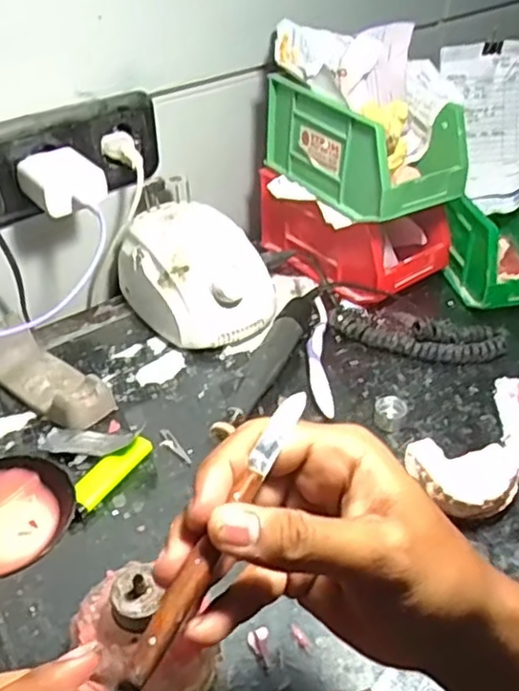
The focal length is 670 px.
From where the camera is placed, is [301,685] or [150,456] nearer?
[301,685]

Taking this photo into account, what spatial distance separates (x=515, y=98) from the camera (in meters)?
0.654

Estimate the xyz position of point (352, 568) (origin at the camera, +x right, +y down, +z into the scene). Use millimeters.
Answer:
(33, 80, 239)

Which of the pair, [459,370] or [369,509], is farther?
[459,370]

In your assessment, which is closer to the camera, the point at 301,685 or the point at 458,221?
the point at 301,685

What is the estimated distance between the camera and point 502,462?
45.3cm

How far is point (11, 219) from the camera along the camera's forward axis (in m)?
0.560

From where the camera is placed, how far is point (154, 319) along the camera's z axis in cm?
59.5

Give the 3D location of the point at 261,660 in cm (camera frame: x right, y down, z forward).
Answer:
(0.1, 17.5, 36.5)

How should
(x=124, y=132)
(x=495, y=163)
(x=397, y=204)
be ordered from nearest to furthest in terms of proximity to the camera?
(x=397, y=204)
(x=124, y=132)
(x=495, y=163)

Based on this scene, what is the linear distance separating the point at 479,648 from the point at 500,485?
173 millimetres

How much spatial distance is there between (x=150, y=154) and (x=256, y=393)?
256mm

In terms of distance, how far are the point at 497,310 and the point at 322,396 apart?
19.9cm

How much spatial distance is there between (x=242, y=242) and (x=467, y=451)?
0.267 meters

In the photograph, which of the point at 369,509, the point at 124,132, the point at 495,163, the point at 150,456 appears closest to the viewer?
the point at 369,509

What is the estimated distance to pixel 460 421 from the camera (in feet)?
1.679

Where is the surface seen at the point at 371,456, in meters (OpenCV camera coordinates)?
(0.046, 0.046, 0.276)

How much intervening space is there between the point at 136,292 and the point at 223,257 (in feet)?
0.308

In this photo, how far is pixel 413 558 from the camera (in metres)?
0.239

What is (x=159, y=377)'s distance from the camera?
55.8cm

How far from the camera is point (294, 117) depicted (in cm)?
60.6

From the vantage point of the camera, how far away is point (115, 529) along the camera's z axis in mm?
435
